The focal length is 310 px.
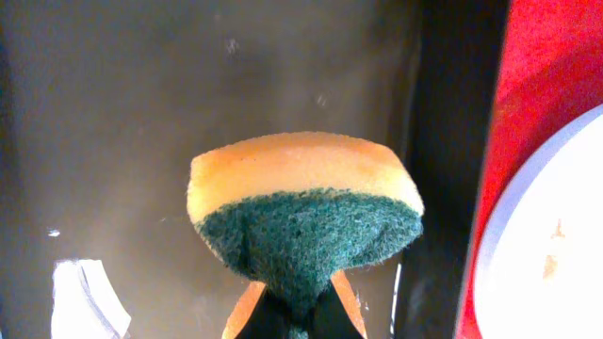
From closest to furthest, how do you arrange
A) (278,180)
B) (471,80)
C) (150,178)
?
(278,180) → (471,80) → (150,178)

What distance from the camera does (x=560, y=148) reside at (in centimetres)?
14.6

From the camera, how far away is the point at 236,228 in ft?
0.23

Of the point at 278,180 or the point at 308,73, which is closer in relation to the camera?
the point at 278,180

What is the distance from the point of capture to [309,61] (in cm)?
12.4

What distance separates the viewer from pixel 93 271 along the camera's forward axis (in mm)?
129

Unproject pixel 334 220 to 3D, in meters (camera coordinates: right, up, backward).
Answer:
(0.007, -0.011, -0.069)

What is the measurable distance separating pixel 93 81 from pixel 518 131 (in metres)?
0.18

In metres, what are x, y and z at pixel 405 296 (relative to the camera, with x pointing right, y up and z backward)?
(0.048, -0.059, -0.143)

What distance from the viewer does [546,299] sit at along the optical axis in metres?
0.16

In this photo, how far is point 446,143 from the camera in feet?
0.38

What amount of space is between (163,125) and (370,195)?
0.297ft

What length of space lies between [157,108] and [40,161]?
0.05 m

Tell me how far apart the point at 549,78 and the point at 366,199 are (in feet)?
0.44

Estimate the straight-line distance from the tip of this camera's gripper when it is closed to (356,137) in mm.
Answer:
66

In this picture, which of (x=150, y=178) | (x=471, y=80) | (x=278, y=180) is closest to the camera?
(x=278, y=180)

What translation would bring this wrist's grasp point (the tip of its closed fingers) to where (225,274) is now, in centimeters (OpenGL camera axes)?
(-3.4, -1.3, -4.3)

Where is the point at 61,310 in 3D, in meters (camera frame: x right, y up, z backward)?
(-0.104, -0.060, -0.130)

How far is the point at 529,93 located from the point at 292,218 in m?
0.14

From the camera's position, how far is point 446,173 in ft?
0.38

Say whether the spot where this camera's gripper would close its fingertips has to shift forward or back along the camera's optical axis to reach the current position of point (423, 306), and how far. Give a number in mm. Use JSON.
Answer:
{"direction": "forward", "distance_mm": 35}

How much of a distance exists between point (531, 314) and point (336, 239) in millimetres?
161

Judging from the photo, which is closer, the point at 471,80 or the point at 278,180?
the point at 278,180

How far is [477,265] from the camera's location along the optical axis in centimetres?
15.4

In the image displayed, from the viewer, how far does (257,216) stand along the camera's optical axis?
6.8 cm

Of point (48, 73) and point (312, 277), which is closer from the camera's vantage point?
point (312, 277)

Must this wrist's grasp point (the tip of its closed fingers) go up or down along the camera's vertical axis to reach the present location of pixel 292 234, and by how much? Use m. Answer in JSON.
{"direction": "up", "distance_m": 0.019}
